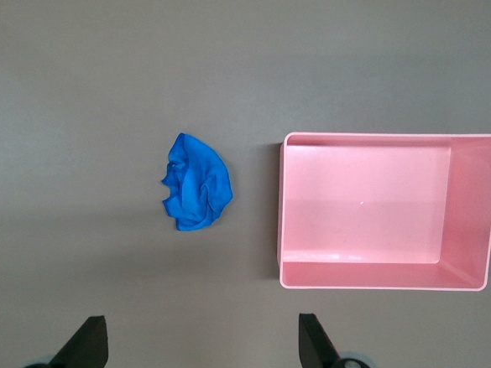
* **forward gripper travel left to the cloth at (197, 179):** 41.5 cm
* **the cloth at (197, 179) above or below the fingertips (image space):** above
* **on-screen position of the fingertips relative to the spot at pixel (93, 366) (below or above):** above
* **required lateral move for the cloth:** left
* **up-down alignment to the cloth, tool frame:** 5.2 cm up
